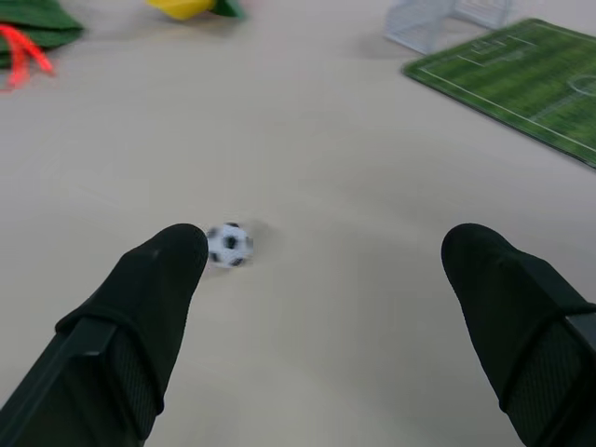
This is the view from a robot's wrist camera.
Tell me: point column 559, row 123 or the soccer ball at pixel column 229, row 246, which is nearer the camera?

Depth-wise, of point column 559, row 123 and the soccer ball at pixel column 229, row 246, the nearer is the soccer ball at pixel column 229, row 246.

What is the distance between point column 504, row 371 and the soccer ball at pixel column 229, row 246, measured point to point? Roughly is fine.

Measured in 3D, the distance from point column 504, row 371 to the soccer ball at pixel column 229, row 246 is 13 centimeters.

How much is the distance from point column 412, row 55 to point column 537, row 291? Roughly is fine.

Between point column 412, row 55 and point column 537, row 291, the distance is 33 centimeters.

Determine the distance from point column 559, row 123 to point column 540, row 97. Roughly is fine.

Taking depth into account, point column 559, row 123 and point column 540, row 97 are 4 centimeters apart.

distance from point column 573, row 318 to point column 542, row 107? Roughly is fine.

The actual distance between point column 573, row 318 and point column 542, row 107 is close to 27 centimeters.

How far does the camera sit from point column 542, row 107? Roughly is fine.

Point column 542, row 107 lies at roughly 27 centimeters from the camera.

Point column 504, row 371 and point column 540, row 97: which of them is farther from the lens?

From the camera's viewpoint, the farther of point column 504, row 371 and point column 540, row 97 is point column 540, row 97.

